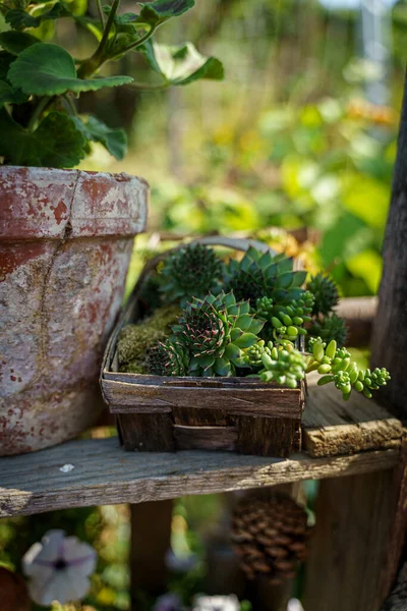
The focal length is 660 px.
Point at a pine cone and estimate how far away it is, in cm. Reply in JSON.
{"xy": [270, 537], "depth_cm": 57.1}
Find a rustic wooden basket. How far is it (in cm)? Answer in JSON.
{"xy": [198, 400], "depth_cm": 43.9}
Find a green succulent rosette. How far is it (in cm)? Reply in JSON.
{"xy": [264, 277], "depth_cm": 50.3}
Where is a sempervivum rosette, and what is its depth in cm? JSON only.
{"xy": [217, 334], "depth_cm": 43.3}
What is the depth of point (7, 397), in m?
0.47
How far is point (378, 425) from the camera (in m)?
0.49
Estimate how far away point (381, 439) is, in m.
0.49
